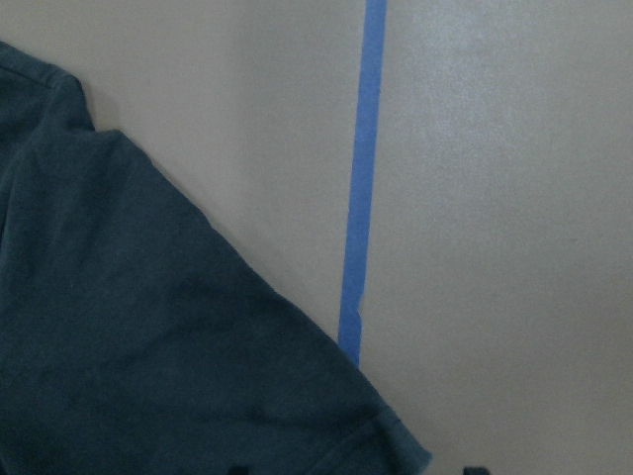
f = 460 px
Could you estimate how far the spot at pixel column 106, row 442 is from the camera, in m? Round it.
0.20 m

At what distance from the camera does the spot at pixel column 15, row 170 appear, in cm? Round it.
23 cm

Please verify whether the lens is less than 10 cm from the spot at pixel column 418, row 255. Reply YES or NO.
NO

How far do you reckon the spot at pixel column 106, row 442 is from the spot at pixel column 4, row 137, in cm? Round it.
16 cm

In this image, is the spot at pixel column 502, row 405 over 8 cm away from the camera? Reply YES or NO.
YES

